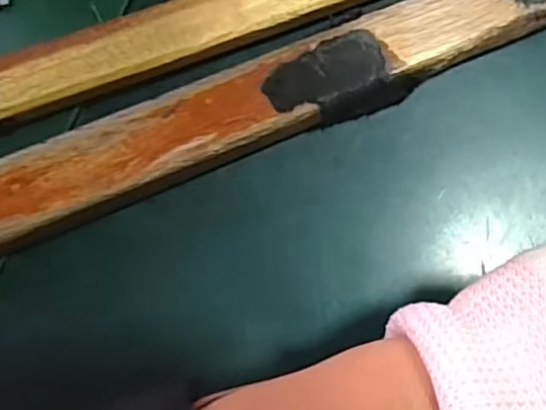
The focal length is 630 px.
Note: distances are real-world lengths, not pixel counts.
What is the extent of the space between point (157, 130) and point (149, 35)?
1.45 inches

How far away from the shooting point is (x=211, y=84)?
0.225 m

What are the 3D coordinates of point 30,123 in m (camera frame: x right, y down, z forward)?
(-0.087, -0.029, 0.244)

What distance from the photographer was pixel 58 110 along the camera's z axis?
24.2cm

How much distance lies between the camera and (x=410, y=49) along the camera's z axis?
22.5cm

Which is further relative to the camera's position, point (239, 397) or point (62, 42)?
point (62, 42)

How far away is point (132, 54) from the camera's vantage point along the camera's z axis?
9.15 inches

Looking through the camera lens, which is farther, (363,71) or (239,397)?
(363,71)

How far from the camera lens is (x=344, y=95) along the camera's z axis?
0.733 ft

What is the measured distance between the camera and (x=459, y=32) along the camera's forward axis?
0.740 feet

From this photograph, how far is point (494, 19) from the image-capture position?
225mm

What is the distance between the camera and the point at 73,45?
0.234 m

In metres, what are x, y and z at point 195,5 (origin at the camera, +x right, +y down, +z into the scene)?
(-0.027, -0.072, 0.234)

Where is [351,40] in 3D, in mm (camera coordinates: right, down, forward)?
(29, -59, 225)

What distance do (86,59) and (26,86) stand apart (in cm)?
2.2

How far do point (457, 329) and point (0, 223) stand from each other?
0.161 metres

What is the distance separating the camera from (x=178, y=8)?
9.22 inches

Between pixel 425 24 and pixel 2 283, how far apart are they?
0.588 feet

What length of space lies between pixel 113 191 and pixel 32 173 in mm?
27

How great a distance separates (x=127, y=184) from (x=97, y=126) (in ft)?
0.074
